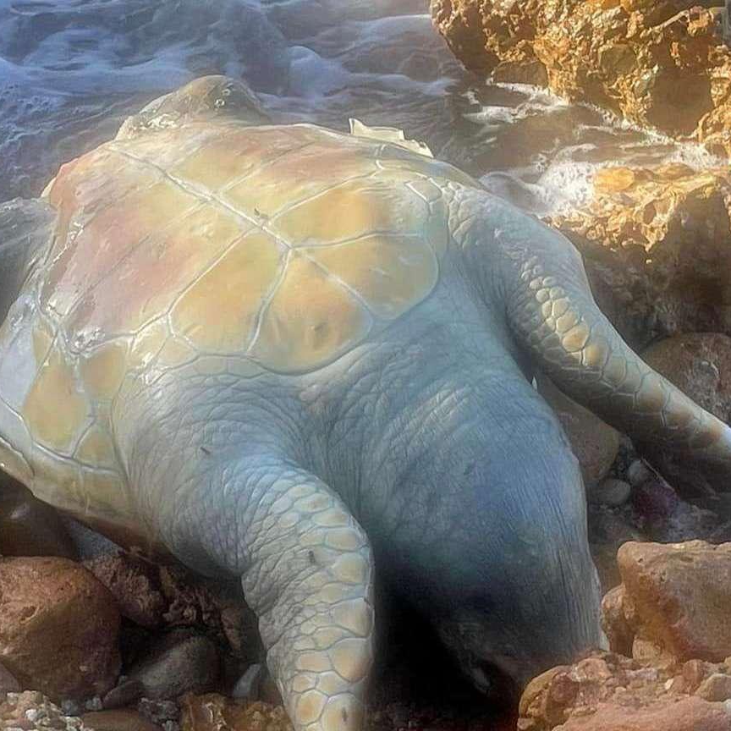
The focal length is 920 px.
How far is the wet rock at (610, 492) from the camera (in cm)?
315.2
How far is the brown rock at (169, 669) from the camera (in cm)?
254.7
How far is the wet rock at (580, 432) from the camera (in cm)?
314.6
